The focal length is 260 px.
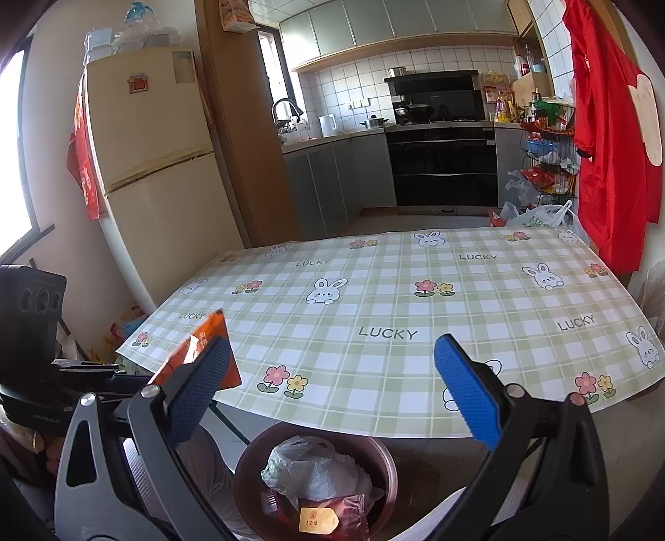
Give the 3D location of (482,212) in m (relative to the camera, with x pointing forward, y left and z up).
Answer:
(1.871, -1.267, 0.462)

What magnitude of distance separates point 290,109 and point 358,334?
2.446 m

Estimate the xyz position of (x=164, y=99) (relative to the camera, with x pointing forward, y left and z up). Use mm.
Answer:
(616, 602, 595)

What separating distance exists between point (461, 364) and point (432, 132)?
2.111m

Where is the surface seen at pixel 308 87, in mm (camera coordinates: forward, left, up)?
(2398, 280, 2042)

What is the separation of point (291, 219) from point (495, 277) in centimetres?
101.5

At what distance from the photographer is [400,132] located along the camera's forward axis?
184.5cm

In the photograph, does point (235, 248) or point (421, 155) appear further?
point (421, 155)

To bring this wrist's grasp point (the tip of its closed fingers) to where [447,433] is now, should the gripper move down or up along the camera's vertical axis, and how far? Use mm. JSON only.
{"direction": "down", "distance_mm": 153}

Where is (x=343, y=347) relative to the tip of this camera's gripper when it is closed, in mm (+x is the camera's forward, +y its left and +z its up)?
(261, -15, -91)

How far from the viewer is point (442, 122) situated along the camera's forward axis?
1.645 m

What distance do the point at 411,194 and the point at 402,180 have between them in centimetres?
14.2

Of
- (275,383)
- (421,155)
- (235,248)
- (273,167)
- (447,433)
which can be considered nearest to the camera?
(447,433)

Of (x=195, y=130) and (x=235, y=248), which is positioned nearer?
(x=195, y=130)

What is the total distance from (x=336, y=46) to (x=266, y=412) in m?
2.743

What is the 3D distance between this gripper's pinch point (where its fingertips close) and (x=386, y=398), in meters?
0.220

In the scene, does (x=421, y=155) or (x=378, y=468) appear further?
(x=421, y=155)

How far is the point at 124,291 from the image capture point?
1064 millimetres

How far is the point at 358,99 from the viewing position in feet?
7.569

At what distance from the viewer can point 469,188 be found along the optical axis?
1.835 m

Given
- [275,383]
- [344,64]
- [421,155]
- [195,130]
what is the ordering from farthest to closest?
[344,64], [421,155], [195,130], [275,383]

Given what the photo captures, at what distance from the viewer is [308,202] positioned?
1.561 metres

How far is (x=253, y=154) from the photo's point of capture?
3.261 feet

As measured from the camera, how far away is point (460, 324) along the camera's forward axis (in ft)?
1.212

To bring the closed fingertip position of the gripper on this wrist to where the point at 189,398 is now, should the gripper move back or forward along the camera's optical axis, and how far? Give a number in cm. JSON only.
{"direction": "back", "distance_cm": 5.5}

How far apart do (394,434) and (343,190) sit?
1.907 meters

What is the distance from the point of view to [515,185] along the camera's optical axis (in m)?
1.252
